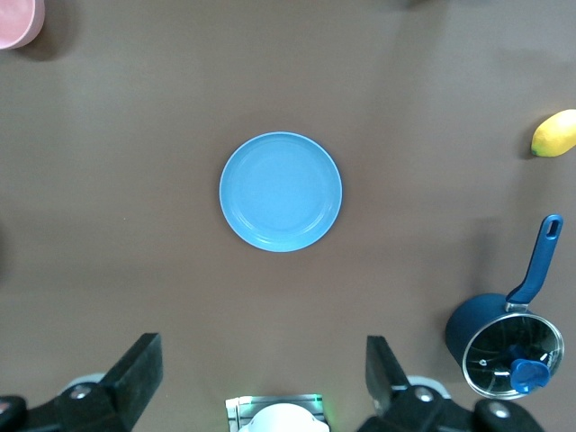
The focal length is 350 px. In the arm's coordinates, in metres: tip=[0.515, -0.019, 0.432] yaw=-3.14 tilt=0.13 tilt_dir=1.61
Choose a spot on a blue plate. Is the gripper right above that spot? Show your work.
Blue plate: pixel (281, 184)
Spot straight below the gripper: (279, 190)
Gap right in the picture ≈ 0.003 m
Gap up in the picture ≈ 0.010 m
Picture right, in the arm's axes = (cos(yaw), sin(yaw)) = (cos(-3.14), sin(-3.14)) = (-1.000, -0.002)
Picture up, in the arm's axes = (-sin(yaw), cos(yaw)) = (0.002, -1.000)
Move = gap right × picture right + gap up × picture up = 0.003 × (-1.000, -0.002) + 0.010 × (0.002, -1.000) = (-0.003, -0.010) m
Goal = tip + move = (0.515, -0.019) + (-0.003, -0.010) = (0.512, -0.029) m
Length of the move = √((-0.003)² + (-0.010)²) = 0.010 m
Lined up (within 0.02 m)? 0.010 < 0.02, so yes
